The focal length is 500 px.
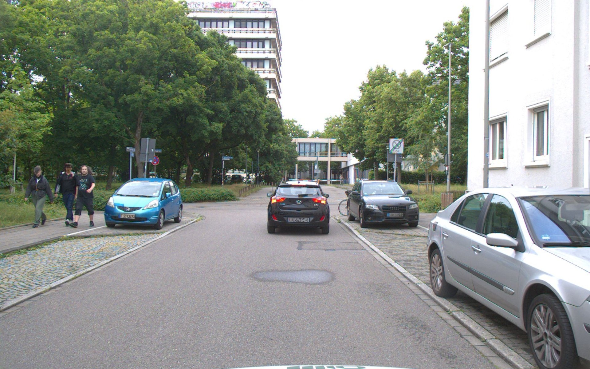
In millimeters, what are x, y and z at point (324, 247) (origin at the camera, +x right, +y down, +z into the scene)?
(573, 1439, 11298)

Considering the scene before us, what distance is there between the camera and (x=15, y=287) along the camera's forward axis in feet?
24.4

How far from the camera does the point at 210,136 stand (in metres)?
38.6

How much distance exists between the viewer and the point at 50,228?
14.5 m

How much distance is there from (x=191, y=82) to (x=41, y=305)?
29342 mm

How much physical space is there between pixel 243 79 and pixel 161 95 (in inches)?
335

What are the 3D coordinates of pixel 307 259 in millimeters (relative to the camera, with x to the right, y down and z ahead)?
(144, 1429, 9479)

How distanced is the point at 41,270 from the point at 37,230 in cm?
586

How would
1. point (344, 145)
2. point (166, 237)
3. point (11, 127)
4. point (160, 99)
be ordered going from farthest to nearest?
point (344, 145) > point (160, 99) > point (11, 127) > point (166, 237)

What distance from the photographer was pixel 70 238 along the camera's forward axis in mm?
12757

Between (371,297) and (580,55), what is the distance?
8305 mm

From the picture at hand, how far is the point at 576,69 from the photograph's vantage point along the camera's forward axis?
445 inches

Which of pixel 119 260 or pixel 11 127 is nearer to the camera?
pixel 119 260

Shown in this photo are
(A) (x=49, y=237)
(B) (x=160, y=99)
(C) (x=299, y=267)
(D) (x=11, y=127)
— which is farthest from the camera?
(B) (x=160, y=99)

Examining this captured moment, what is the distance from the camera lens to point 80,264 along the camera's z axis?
31.3ft

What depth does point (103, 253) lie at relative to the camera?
1085cm

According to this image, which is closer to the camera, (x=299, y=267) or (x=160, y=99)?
(x=299, y=267)

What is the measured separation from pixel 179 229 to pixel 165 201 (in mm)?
972

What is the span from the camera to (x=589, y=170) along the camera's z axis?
10.9m

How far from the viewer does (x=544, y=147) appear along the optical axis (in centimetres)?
1313

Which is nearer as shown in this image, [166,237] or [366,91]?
[166,237]

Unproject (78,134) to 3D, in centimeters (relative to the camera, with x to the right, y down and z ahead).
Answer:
(-1596, -320, 3579)

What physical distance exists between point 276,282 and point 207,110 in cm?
3027
